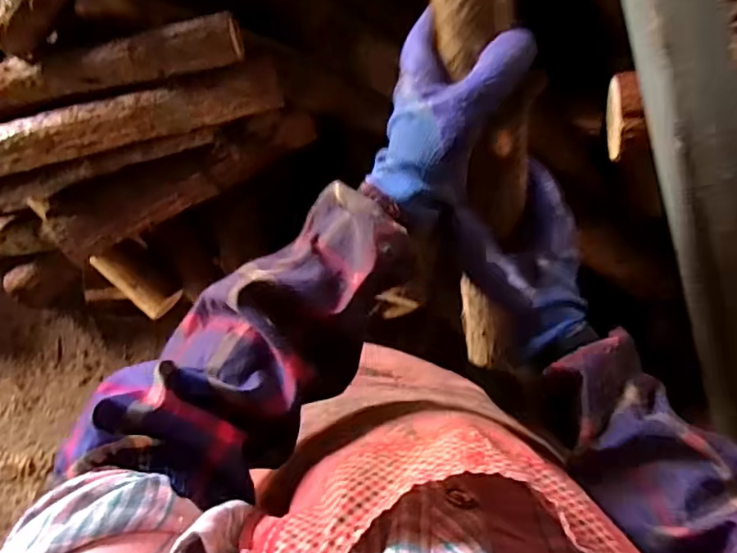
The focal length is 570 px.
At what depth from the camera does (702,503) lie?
359mm

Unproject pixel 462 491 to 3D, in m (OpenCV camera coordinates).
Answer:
(0.044, 0.104, 0.280)

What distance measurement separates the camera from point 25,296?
1418 mm

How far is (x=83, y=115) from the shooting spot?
88.6 cm

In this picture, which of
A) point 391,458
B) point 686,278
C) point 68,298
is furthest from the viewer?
point 68,298

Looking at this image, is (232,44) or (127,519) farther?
(232,44)

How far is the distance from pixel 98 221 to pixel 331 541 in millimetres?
966

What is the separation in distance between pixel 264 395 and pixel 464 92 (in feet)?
0.712

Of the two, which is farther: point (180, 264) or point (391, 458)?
point (180, 264)

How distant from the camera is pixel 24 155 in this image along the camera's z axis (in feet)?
3.039

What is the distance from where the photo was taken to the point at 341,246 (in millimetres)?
364

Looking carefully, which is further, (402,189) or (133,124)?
(133,124)

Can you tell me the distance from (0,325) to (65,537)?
1488 mm

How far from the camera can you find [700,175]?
452 mm

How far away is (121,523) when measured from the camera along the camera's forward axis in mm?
248

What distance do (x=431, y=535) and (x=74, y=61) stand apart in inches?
35.92

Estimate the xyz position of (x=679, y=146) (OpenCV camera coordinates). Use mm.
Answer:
(238, -100, 454)

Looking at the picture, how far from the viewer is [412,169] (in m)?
0.364

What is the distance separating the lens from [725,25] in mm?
446

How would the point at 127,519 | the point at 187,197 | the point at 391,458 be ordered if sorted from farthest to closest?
the point at 187,197, the point at 391,458, the point at 127,519

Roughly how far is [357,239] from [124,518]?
0.196 metres

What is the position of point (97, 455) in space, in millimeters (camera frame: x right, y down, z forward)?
(-138, 91, 285)

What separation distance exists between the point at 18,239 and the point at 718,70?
4.418 ft
